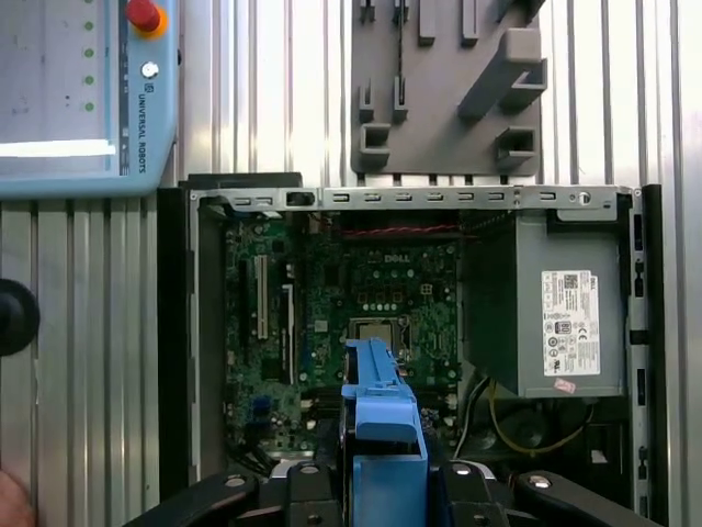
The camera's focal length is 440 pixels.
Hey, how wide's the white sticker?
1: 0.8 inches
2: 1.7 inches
2: 1.7 inches
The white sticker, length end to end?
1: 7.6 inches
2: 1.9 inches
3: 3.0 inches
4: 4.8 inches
3: 3.0 inches
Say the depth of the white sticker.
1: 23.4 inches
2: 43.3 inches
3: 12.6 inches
3: 12.6 inches
